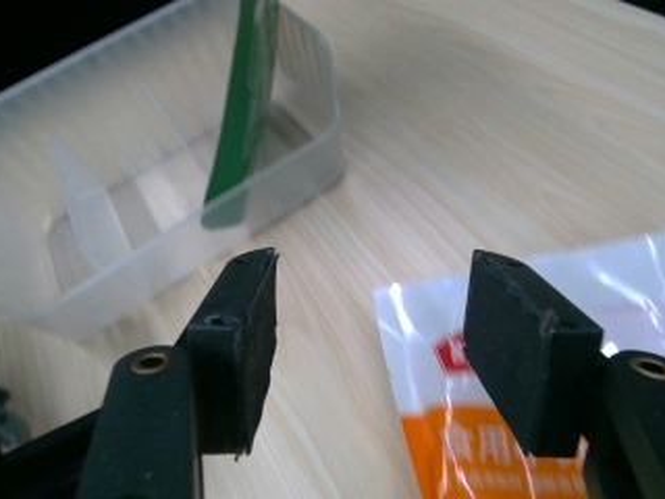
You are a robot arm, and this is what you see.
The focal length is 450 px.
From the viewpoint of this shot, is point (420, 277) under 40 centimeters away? Yep
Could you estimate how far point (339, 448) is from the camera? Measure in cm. Approximately 21.8 centimeters
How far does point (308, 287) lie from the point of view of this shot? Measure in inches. Approximately 10.7 inches
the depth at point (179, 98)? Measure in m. Approximately 0.343 meters
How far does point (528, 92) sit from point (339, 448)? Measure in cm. Approximately 26.8 centimeters
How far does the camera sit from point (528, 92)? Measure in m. Approximately 0.321 meters
